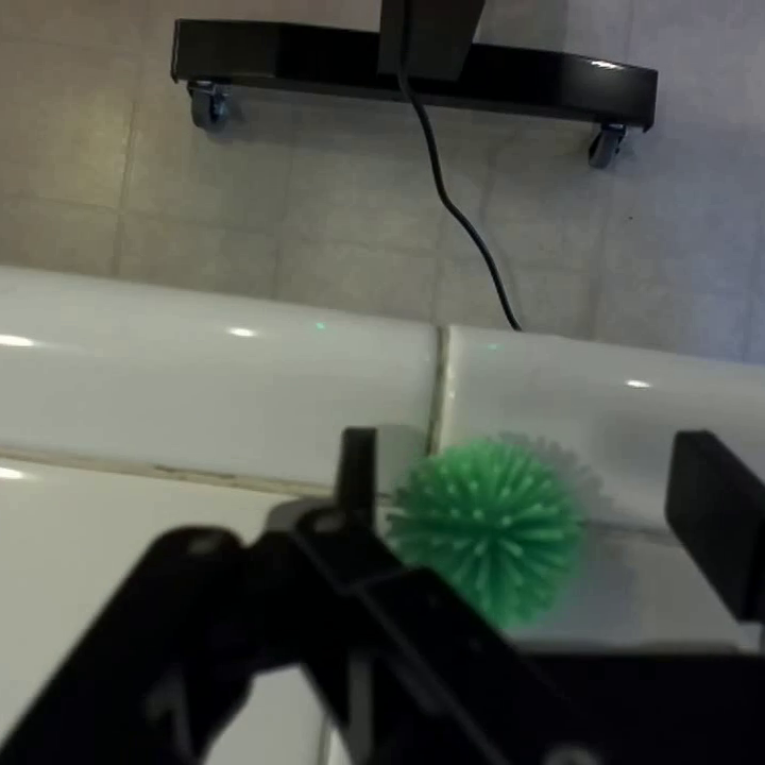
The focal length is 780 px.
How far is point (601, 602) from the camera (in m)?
0.181
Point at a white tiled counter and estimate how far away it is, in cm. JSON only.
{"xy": [53, 563], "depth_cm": 17.7}
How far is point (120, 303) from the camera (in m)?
0.179
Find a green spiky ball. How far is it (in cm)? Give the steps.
Pixel: (489, 532)
Opposite edges: (414, 466), (568, 577)
Size in pixels = √((568 - 414)² + (577 - 466)²) = 190 px
Real size ≈ 3.7 cm
Distance from the camera = focal length · real size / size in pixels = 780 · 3.7 / 190 = 15.2 cm
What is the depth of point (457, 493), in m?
0.152
